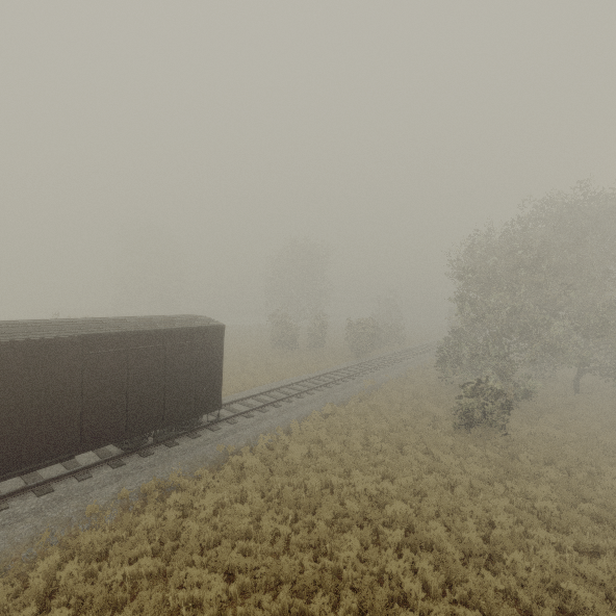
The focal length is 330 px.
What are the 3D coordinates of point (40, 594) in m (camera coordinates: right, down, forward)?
(-5.75, 6.16, 7.13)

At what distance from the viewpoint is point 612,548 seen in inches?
379

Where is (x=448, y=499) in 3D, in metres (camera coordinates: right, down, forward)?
(4.74, 6.49, 11.35)

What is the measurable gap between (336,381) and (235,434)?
402 inches

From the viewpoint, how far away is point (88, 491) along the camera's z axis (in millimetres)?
10284

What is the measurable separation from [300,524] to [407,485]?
4343 mm

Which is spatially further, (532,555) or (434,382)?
(434,382)

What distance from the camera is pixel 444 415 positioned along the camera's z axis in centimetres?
1890

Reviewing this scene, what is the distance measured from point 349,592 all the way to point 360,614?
0.47 meters

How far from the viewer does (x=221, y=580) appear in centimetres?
776

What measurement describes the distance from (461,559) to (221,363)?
33.9 ft

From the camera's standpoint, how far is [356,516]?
10.3 meters

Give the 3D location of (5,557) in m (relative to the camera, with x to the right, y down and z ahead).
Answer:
(-7.24, 5.98, 7.94)

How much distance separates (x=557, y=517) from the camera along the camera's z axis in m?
11.1

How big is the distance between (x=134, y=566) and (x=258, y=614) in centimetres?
337

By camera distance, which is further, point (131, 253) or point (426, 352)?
point (131, 253)

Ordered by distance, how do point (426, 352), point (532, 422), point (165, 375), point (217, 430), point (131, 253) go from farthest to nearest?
point (131, 253) > point (426, 352) > point (532, 422) > point (217, 430) > point (165, 375)

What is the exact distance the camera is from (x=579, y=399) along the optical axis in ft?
80.4

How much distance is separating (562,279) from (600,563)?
59.3 feet

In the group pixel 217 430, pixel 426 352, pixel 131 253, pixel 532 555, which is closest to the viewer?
pixel 532 555

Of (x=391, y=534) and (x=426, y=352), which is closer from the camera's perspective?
(x=391, y=534)

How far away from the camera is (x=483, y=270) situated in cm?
2167
